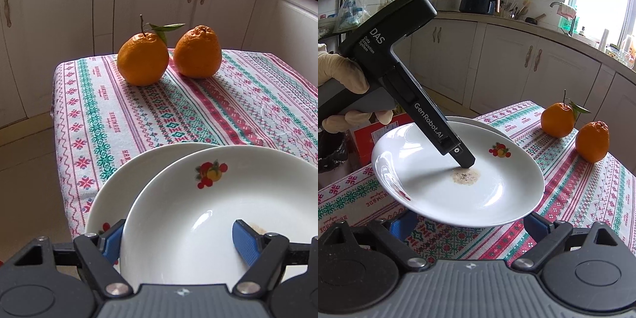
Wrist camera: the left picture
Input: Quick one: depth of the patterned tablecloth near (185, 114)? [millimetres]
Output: 293 millimetres.
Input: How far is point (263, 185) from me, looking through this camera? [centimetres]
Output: 16.5 centimetres.
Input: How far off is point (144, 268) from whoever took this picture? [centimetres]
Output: 12.5 centimetres.
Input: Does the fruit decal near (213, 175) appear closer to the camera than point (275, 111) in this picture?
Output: Yes.
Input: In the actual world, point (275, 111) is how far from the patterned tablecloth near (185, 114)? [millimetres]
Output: 163 millimetres.
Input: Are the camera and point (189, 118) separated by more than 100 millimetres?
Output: Yes.
